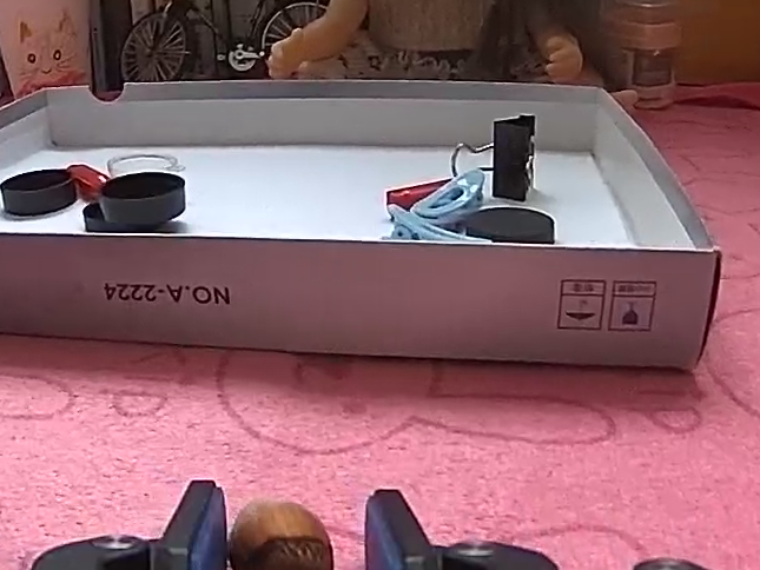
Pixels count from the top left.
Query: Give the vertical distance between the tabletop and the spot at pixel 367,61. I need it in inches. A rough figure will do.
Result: about 1 inch
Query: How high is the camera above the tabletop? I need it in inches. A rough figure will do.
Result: about 5 inches
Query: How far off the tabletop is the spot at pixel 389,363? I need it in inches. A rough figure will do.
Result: about 0 inches
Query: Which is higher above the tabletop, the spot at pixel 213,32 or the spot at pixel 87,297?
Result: the spot at pixel 213,32
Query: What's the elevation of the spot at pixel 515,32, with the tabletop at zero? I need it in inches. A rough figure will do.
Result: about 2 inches
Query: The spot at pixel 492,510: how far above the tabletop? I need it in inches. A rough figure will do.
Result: about 0 inches
